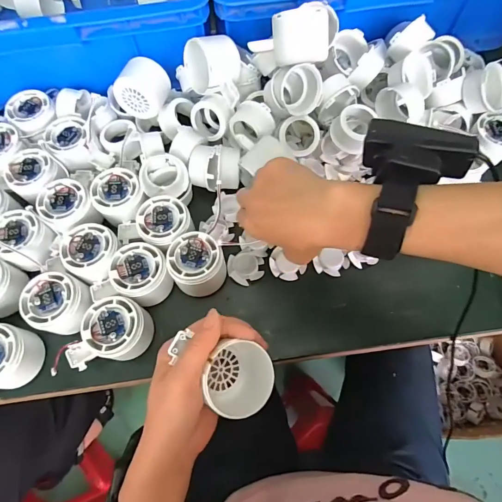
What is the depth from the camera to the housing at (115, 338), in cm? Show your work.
Edge pixels: (68, 346), (149, 345)
Actual size across the line of sight ≈ 8.2 cm
Size in pixels = √((149 − 68)² + (346 − 345)²) = 81 px
Focal length ≈ 350 px
Depth = focal length × actual size / size in pixels = 350 × 8.2 / 81 = 35.4 cm
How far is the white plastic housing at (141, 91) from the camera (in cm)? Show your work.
Edge pixels: (159, 64), (126, 114)
Actual size across the line of sight ≈ 7.5 cm
Size in pixels = √((159 − 126)² + (114 − 64)²) = 60 px
Depth = focal length × actual size / size in pixels = 350 × 7.5 / 60 = 43.8 cm
